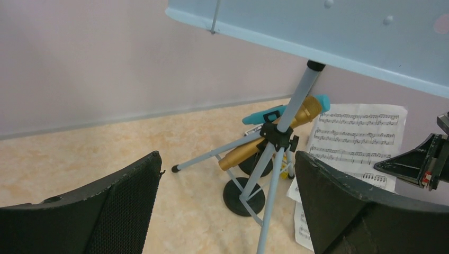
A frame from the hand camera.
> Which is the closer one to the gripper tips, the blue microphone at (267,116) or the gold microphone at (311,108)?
the gold microphone
